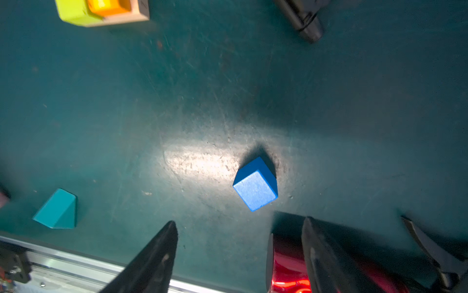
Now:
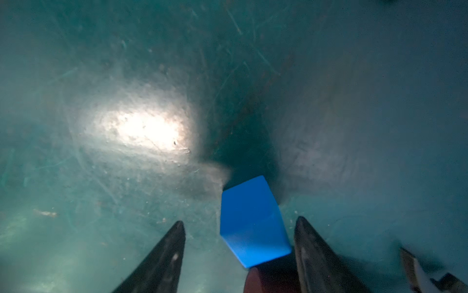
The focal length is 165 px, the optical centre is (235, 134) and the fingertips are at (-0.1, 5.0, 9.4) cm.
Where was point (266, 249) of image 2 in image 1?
[262, 195]
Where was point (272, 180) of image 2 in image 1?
[267, 158]
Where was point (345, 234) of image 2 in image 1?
[339, 202]
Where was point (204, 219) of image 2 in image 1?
[230, 193]
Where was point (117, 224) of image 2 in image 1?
[181, 199]
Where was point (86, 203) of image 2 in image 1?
[166, 186]
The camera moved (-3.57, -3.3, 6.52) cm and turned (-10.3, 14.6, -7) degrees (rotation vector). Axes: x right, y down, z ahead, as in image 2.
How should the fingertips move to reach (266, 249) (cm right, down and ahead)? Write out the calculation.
Same point in image 1: (262, 195)
Lens distortion: small
Corrected for the turn = (262, 195) rotated by (10.3, -14.6, 7) degrees = (214, 163)
Disparity in y = 163 - 249 = -86 px
Pixels from centre = 163 - 134 = 29 px
Depth = (focal length * move down - pixels from centre * move ahead) / disparity = (165 * (-3.3) - 29 * 6.52) / (-86) = (-544.5 - 189.08) / (-86) = -733.58 / (-86) = 8.5 cm
Right of the camera ≈ 1.6 cm
Down from the camera ≈ 5.6 cm
From the fingertips = (right, down, depth) - fingertips = (1.6, 5.6, 8.5) - (-0.1, 5.0, 9.4) = (1.7, 0.6, -0.9) cm
Is that point where the fingertips would close? yes
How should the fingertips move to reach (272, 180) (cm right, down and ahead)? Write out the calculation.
Same point in image 1: (267, 158)
Lens distortion: small
Corrected for the turn = (267, 158) rotated by (10.3, -14.6, 7) degrees = (223, 129)
Disparity in y = 129 - 180 = -51 px
Pixels from centre = 129 - 134 = -5 px
Depth = (focal length * move down - pixels from centre * move ahead) / disparity = (165 * (-3.3) - (-5) * 6.52) / (-51) = (-544.5 - (-32.6)) / (-51) = -511.9 / (-51) = 10.0 cm
Right of the camera ≈ 2.3 cm
Down from the camera ≈ 2.6 cm
From the fingertips = (right, down, depth) - fingertips = (2.3, 2.6, 10.0) - (-0.1, 5.0, 9.4) = (2.4, -2.4, 0.6) cm
Is that point where the fingertips would close? no
